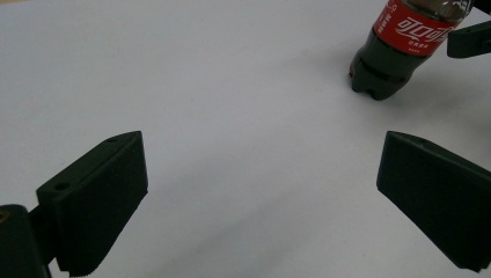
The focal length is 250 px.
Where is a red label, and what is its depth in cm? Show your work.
Location: (413, 33)
Edge pixels: (379, 17), (442, 41)
Span in the image = √((442 − 379)² + (41 − 17)²) = 67 px
Physical span ≈ 6.0 cm
Distance from the camera = focal length × physical span / span in the image = 250 × 6.0 / 67 = 22.4 cm
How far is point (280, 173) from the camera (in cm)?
22.1
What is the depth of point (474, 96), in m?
0.316
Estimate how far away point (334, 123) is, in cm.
26.0
